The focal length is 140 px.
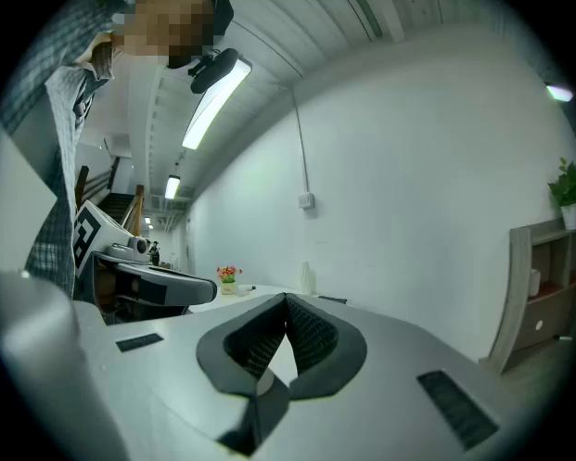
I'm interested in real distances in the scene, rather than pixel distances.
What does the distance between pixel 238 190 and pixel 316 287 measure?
4.189 ft

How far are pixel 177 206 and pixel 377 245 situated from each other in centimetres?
524.7

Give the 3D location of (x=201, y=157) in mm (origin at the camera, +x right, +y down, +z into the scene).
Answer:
(-1518, -1278, 2056)

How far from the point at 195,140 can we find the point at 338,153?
1.488m

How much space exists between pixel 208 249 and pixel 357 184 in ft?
7.693

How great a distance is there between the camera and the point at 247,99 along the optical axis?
3.746 feet

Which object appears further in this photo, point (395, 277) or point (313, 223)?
point (313, 223)

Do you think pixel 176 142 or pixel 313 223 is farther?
pixel 176 142

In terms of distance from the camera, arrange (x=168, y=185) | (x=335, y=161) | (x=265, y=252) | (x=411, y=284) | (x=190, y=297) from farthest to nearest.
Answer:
(x=168, y=185)
(x=265, y=252)
(x=335, y=161)
(x=411, y=284)
(x=190, y=297)

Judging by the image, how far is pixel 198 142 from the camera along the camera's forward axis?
1239 millimetres

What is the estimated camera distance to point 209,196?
222.7cm

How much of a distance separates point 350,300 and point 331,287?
4.94 inches

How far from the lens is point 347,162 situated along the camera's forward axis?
689 millimetres

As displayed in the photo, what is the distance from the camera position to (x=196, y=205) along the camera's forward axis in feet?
9.437

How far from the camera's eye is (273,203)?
3.598 feet

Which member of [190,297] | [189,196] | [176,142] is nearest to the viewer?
[190,297]

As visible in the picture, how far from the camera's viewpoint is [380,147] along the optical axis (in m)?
0.560

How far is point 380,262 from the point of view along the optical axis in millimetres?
570

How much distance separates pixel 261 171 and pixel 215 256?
1.428m

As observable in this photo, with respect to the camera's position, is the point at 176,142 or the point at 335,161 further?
the point at 176,142

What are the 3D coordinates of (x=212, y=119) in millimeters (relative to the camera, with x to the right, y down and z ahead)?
(-696, -1022, 987)

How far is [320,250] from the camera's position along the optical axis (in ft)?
2.621

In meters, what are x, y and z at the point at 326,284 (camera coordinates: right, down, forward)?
(0.221, 0.308, 0.757)
